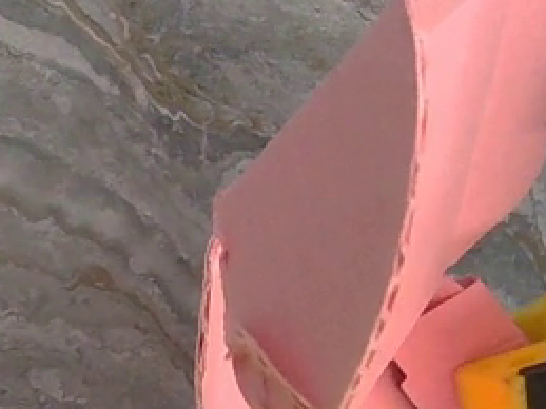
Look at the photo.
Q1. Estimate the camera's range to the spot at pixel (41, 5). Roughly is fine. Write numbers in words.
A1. two hundred sixty millimetres

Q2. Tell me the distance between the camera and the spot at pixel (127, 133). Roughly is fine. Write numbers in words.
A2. two hundred sixty-one millimetres

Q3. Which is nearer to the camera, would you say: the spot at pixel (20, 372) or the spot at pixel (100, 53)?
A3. the spot at pixel (20, 372)

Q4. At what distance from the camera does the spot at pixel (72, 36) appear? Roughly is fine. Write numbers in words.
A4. two hundred sixty-three millimetres

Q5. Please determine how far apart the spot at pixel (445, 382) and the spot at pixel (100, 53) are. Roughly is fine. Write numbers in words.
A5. one hundred fifty-one millimetres

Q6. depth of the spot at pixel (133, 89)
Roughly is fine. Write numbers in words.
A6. two hundred seventy millimetres

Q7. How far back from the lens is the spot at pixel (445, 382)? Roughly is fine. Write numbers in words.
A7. two hundred sixty-one millimetres

